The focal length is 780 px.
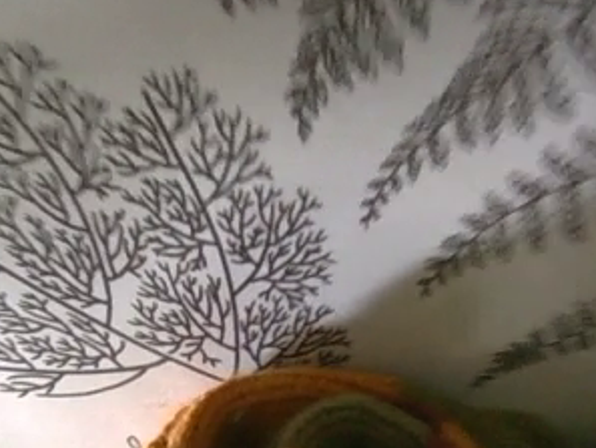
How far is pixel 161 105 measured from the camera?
8.1 cm

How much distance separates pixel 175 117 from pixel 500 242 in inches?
1.53

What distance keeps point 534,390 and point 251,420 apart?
0.126 ft

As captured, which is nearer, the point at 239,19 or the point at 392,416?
the point at 239,19

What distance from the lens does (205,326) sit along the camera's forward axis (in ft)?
0.320

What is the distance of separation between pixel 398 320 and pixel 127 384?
0.037 metres

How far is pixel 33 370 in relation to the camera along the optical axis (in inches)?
4.02

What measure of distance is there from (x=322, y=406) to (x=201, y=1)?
5.0cm

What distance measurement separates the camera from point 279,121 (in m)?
0.082

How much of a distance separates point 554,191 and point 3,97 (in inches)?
2.33

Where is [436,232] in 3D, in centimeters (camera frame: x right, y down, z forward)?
(1.6, 0.1, 9.0)

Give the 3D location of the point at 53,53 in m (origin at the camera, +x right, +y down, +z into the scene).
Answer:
(-0.024, -0.016, 0.078)

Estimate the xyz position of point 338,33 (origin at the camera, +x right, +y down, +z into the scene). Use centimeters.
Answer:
(0.4, -1.8, 7.7)

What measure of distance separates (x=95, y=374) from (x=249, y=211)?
3.4 centimetres

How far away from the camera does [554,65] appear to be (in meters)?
0.079

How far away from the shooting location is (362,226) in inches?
3.51

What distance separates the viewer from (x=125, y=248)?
0.091 meters

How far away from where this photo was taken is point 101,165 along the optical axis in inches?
3.35

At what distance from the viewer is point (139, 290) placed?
0.310ft

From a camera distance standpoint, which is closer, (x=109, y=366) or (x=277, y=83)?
(x=277, y=83)
